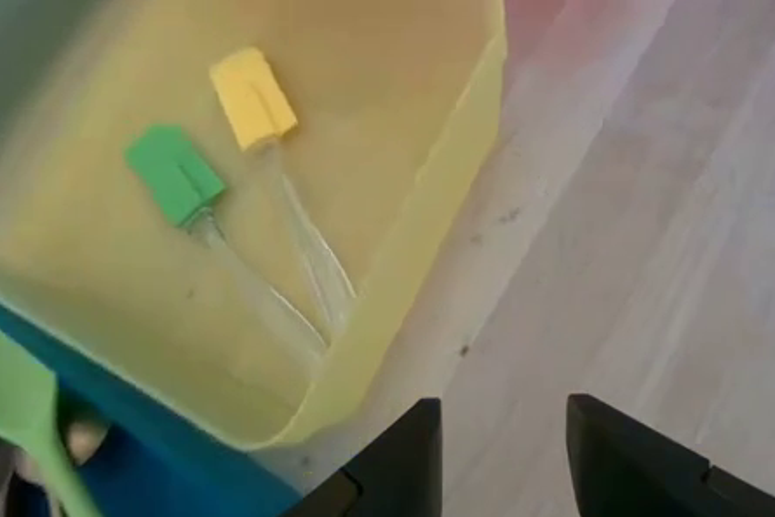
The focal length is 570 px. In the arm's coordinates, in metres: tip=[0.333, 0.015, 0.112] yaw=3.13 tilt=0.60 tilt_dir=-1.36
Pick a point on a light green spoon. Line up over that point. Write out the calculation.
Light green spoon: at (6, 385)
Going straight down, the gripper lands at: (519, 435)
Gap right in the picture ≈ -0.219 m
Gap up in the picture ≈ 0.020 m
Picture right, in the arm's axes = (cos(yaw), sin(yaw)) = (cos(3.13), sin(3.13)) = (-1.000, 0.012)
Picture up, in the arm's axes = (-sin(yaw), cos(yaw)) = (-0.012, -1.000)
Move = gap right * picture right + gap up * picture up = -0.219 * (-1.000, 0.012) + 0.020 * (-0.012, -1.000) = (0.219, -0.023) m
Goal = tip + move = (0.333, 0.015) + (0.219, -0.023) = (0.552, -0.008) m
Length of the move = sqrt(0.219^2 + (-0.023)^2) = 0.220 m
Already lined up (within 0.02 m)? 0.220 >= 0.02, so no
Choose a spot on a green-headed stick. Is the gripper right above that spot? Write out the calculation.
Green-headed stick: at (175, 176)
Going straight down, the gripper lands at: (519, 435)
Gap right in the picture ≈ -0.168 m
Gap up in the picture ≈ 0.128 m
Picture right, in the arm's axes = (cos(yaw), sin(yaw)) = (cos(3.13), sin(3.13)) = (-1.000, 0.012)
Picture up, in the arm's axes = (-sin(yaw), cos(yaw)) = (-0.012, -1.000)
Move = gap right * picture right + gap up * picture up = -0.168 * (-1.000, 0.012) + 0.128 * (-0.012, -1.000) = (0.166, -0.130) m
Goal = tip + move = (0.333, 0.015) + (0.166, -0.130) = (0.499, -0.115) m
Length of the move = sqrt(0.166^2 + (-0.130)^2) = 0.211 m
Lined up (within 0.02 m)? 0.211 >= 0.02, so no
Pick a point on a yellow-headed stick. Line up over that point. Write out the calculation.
Yellow-headed stick: at (253, 98)
Going straight down, the gripper lands at: (519, 435)
Gap right in the picture ≈ -0.128 m
Gap up in the picture ≈ 0.167 m
Picture right, in the arm's axes = (cos(yaw), sin(yaw)) = (cos(3.13), sin(3.13)) = (-1.000, 0.012)
Picture up, in the arm's axes = (-sin(yaw), cos(yaw)) = (-0.012, -1.000)
Move = gap right * picture right + gap up * picture up = -0.128 * (-1.000, 0.012) + 0.167 * (-0.012, -1.000) = (0.126, -0.169) m
Goal = tip + move = (0.333, 0.015) + (0.126, -0.169) = (0.459, -0.154) m
Length of the move = sqrt(0.126^2 + (-0.169)^2) = 0.211 m
Already lined up (within 0.02 m)? 0.211 >= 0.02, so no
